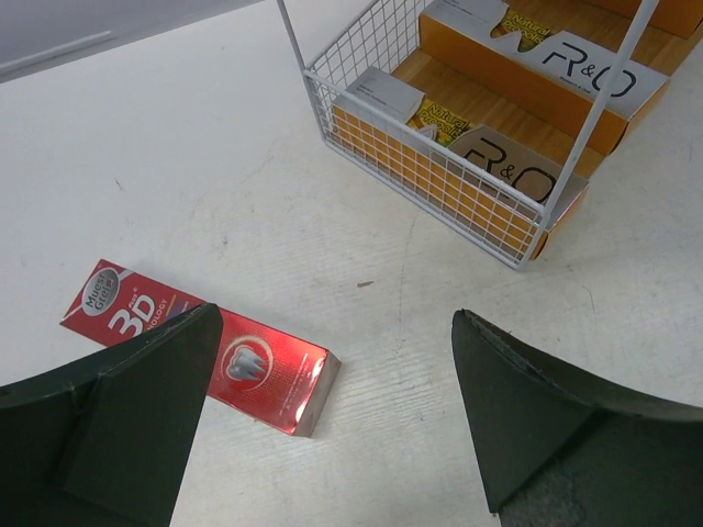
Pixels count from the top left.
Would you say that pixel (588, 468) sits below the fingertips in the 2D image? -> Yes.
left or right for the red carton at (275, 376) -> Left, judging by the image.
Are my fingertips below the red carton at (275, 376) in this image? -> No.
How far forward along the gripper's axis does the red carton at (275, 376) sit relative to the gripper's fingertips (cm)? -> Estimated 3.6 cm.
